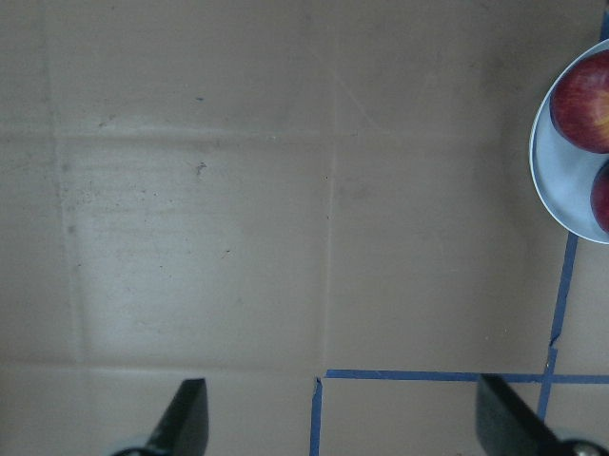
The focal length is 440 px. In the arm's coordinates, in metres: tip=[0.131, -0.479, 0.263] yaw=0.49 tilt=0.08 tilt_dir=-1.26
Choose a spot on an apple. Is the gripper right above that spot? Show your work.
Apple: pixel (580, 95)
Spot straight below the gripper: (324, 241)
Gap right in the picture: about 0.194 m
Gap up in the picture: about 0.124 m
Picture right, in the arm's axes = (cos(yaw), sin(yaw)) = (cos(0.49), sin(0.49)) = (0.882, 0.471)
Picture up, in the arm's axes = (-sin(yaw), cos(yaw)) = (-0.471, 0.882)
Move = gap right * picture right + gap up * picture up = 0.194 * (0.882, 0.471) + 0.124 * (-0.471, 0.882) = (0.113, 0.201) m
Target = tip + move = (0.131, -0.479) + (0.113, 0.201) = (0.244, -0.278) m
Distance to move = sqrt(0.113^2 + 0.201^2) = 0.231 m
Lined up (within 0.02 m)? 0.231 >= 0.02, so no
